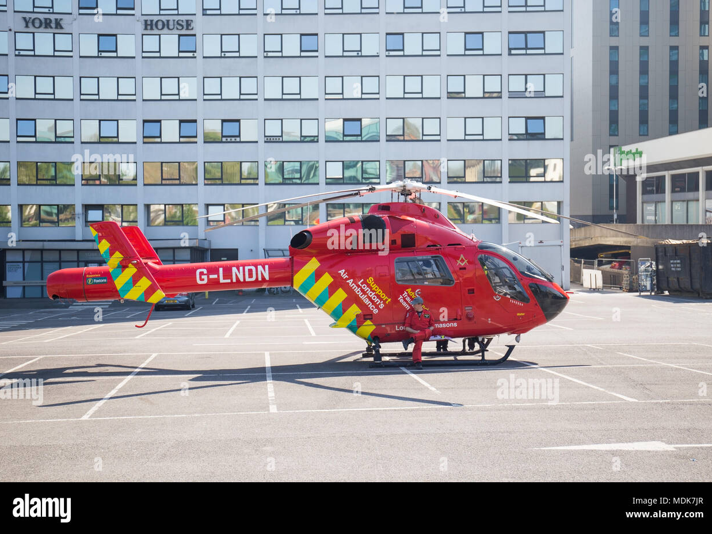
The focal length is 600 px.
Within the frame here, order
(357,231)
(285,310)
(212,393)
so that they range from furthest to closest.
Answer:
1. (285,310)
2. (357,231)
3. (212,393)

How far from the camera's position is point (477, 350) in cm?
1711

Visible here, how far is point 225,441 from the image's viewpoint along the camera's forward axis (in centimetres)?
919

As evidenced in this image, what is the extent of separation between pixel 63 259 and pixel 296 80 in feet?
73.2

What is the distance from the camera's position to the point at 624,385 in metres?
12.7

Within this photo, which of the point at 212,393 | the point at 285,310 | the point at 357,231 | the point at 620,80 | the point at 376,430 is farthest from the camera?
the point at 620,80

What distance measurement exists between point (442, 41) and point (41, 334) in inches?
1421

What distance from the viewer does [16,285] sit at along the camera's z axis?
44.7 metres

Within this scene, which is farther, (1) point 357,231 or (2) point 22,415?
(1) point 357,231

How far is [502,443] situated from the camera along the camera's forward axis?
8829 mm

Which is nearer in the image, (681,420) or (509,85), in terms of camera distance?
(681,420)

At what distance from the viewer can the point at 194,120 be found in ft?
154

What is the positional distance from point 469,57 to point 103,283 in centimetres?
3847

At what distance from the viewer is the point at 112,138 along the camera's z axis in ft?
153

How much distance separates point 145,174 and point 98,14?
12.8 metres

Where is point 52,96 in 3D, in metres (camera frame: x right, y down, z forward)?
(-23.52, -13.24, 46.39)

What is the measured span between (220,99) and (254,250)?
39.9 ft

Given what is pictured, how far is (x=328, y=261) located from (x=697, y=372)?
9.36 metres

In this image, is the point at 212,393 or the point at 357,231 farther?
the point at 357,231

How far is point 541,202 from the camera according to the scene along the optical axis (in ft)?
154

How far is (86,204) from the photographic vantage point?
4692 centimetres

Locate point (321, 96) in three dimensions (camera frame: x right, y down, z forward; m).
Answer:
(-2.69, -13.29, 46.67)

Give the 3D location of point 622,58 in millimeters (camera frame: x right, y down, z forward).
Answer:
(35096, -27476, 78503)
